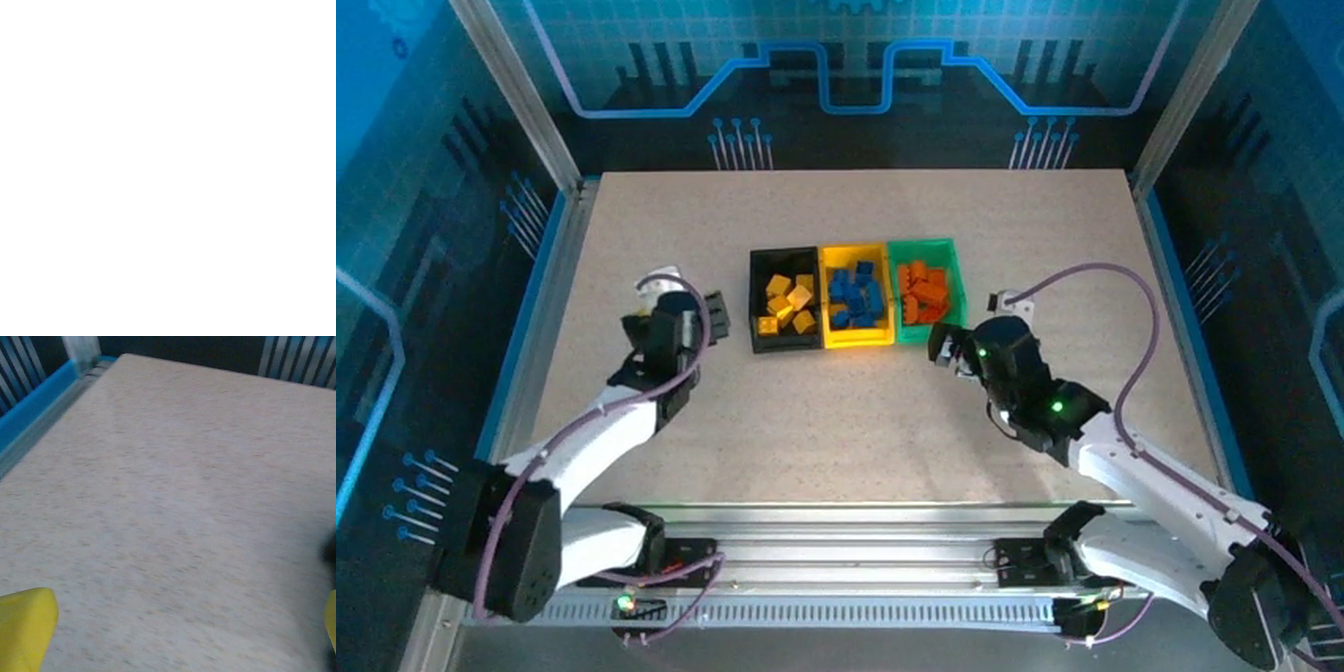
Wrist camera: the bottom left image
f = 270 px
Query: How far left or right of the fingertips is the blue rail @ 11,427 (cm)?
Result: Left 26.6 cm
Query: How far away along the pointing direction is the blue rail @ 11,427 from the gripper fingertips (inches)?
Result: Roughly 13.2 in
